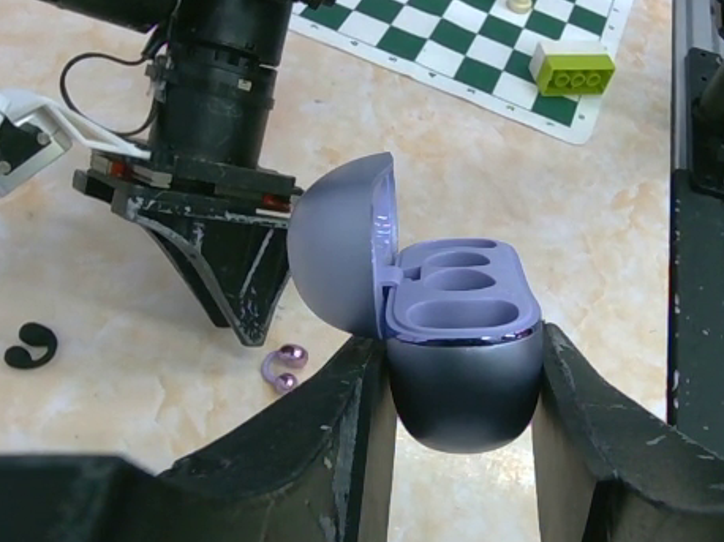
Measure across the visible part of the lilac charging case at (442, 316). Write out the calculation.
Actual size ≈ 5.7 cm
Edges: (327, 173), (527, 422)
Size in the image = √((527 − 327)² + (422 − 173)²) = 319 px
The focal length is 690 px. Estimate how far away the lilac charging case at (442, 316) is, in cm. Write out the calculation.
Distance = focal length × actual size ÷ size in the image = 690 × 5.7 ÷ 319 = 12.3 cm
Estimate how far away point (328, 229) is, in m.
0.113
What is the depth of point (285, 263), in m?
0.388
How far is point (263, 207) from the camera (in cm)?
36.0
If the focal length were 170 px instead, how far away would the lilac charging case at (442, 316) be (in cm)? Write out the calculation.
Distance = focal length × actual size ÷ size in the image = 170 × 5.7 ÷ 319 = 3.0 cm
